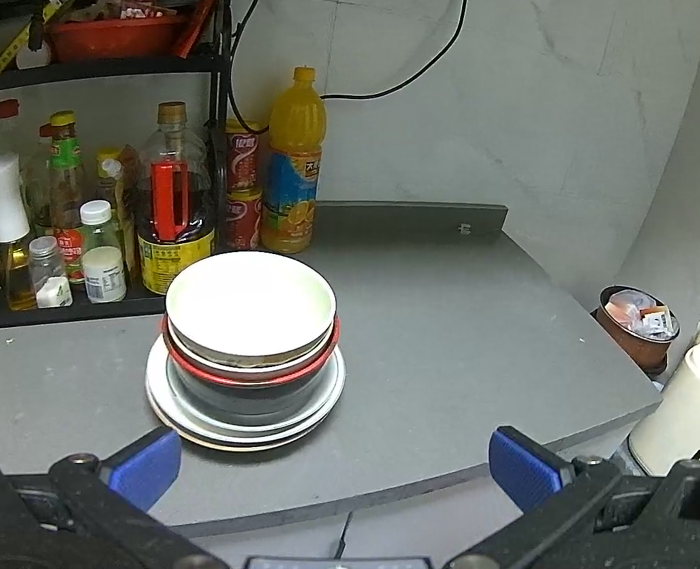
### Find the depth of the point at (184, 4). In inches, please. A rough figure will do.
20 in.

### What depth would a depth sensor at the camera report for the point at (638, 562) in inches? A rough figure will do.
2 in from the camera.

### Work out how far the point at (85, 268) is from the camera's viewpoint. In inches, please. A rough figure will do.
Somewhere near 21 in.

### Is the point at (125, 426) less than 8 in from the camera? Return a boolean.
false

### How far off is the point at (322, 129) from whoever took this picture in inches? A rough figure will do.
Its depth is about 25 in.

